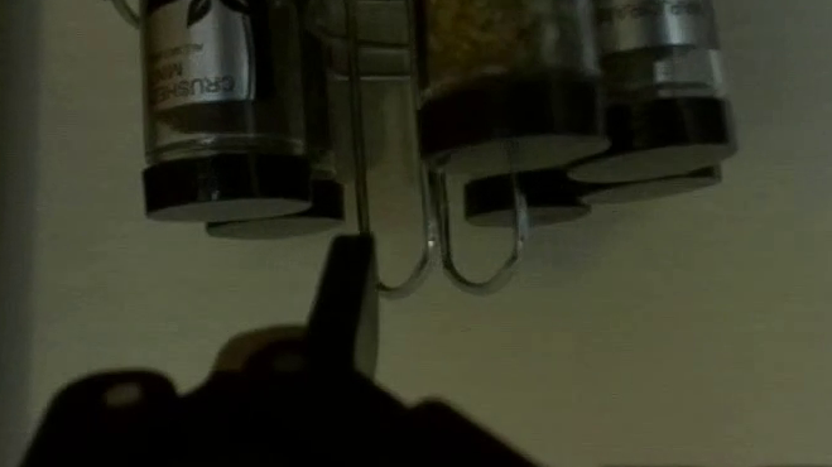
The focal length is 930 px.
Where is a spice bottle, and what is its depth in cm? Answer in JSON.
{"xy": [224, 97], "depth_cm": 24.4}
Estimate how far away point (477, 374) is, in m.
0.368
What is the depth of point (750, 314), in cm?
39.2
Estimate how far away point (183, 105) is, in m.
0.244
